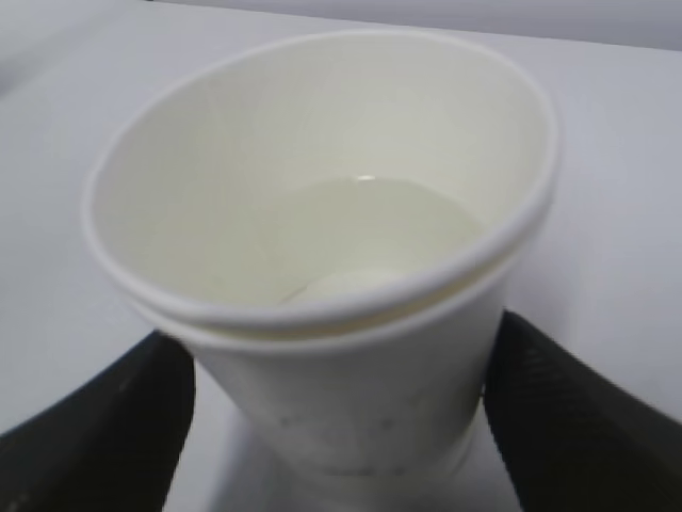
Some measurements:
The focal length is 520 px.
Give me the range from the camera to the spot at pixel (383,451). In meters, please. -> 0.102 meters.
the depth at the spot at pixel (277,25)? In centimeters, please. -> 34.6 centimeters.
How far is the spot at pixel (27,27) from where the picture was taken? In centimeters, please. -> 41.6 centimeters.
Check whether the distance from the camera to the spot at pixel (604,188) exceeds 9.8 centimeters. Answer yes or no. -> Yes.
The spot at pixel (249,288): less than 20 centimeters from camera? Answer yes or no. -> Yes.
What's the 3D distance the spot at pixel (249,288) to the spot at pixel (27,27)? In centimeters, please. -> 40.2 centimeters.
